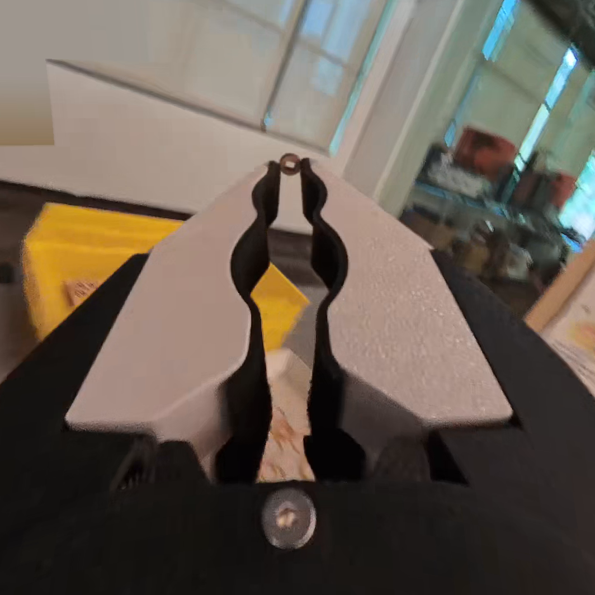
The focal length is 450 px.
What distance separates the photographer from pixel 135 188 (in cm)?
288.9

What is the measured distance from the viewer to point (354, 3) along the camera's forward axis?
3051 millimetres

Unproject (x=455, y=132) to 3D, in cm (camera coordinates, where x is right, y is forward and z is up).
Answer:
(161.9, 435.1, 171.6)

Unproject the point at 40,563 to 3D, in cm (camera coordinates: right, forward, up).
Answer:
(-2.7, 5.4, -2.6)

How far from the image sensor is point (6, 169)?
2426mm

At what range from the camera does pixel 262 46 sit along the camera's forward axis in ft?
9.400

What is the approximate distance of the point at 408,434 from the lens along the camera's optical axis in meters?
0.069

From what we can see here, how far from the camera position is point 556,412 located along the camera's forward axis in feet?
0.229

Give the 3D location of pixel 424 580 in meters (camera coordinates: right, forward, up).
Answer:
(0.013, 0.053, -0.027)

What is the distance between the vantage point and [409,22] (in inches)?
128.64

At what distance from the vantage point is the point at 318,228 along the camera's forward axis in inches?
4.03

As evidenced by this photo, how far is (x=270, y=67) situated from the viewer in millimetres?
2990

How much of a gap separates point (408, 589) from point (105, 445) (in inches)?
1.61

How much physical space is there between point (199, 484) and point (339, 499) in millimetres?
17
